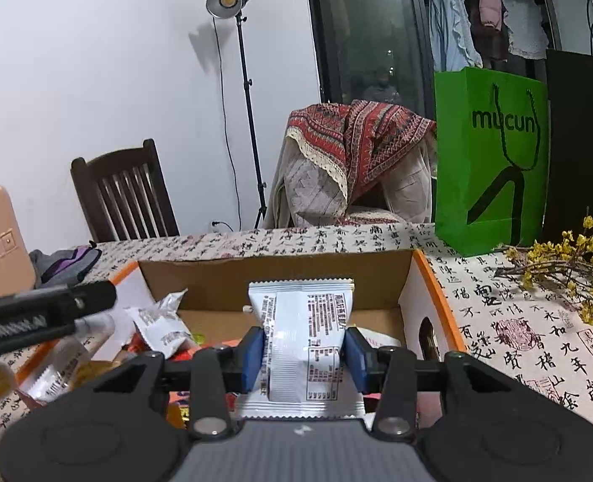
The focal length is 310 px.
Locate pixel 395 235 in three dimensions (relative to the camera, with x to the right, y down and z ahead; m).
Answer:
(0.166, -0.010, 0.510)

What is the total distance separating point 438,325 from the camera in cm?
20.4

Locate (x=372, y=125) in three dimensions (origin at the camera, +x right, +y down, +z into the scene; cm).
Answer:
(24.1, -37.3, 93.9)

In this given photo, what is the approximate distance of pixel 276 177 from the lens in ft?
3.969

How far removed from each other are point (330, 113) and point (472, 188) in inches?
31.52

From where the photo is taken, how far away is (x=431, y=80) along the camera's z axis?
1574 mm

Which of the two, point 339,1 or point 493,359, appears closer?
point 493,359

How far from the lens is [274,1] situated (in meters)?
1.411

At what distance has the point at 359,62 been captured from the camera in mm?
1656

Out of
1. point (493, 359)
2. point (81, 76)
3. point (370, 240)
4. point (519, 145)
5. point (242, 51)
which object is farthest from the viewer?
point (242, 51)

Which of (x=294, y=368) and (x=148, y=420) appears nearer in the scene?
(x=148, y=420)

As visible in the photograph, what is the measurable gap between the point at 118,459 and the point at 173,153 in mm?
1413

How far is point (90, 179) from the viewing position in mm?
759

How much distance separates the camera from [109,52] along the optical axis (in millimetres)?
815

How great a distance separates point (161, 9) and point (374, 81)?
1272 millimetres

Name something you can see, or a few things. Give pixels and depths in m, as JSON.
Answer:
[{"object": "tablecloth", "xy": [533, 347], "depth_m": 0.223}, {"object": "green paper bag", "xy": [491, 158], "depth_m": 0.357}, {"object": "white snack packet", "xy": [303, 335], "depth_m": 0.137}, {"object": "cardboard box", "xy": [437, 305], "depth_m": 0.212}]

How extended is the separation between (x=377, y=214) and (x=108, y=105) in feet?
3.368

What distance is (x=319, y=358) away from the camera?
0.128 meters
